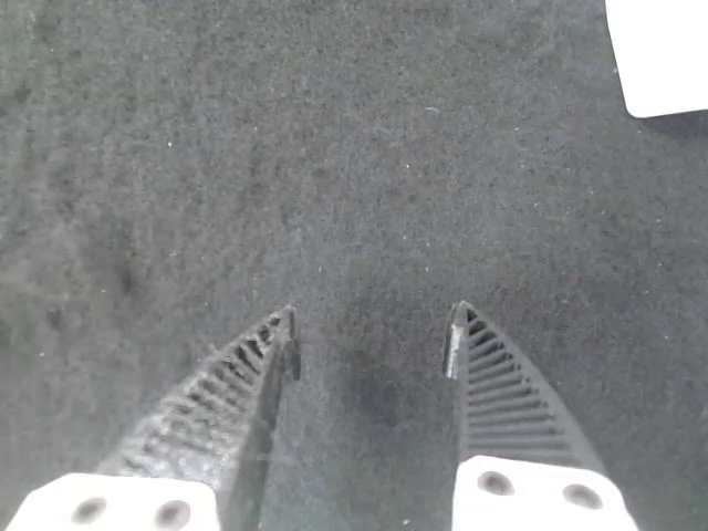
<question>What's the camera's distance to the white block @ [664, 54] (cm)?</question>
<answer>15.2 centimetres.</answer>
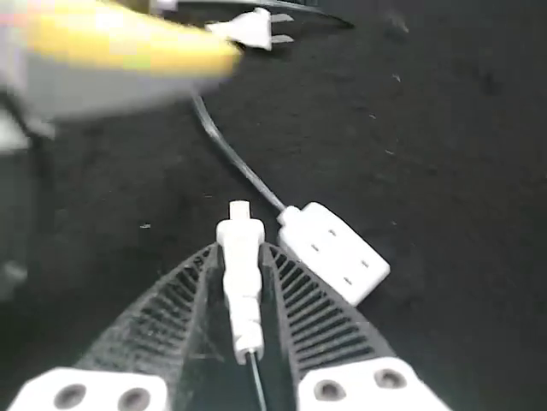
<question>What's the camera's distance to the white outlet socket @ [335, 248] (cm)?</question>
<answer>18.3 centimetres.</answer>
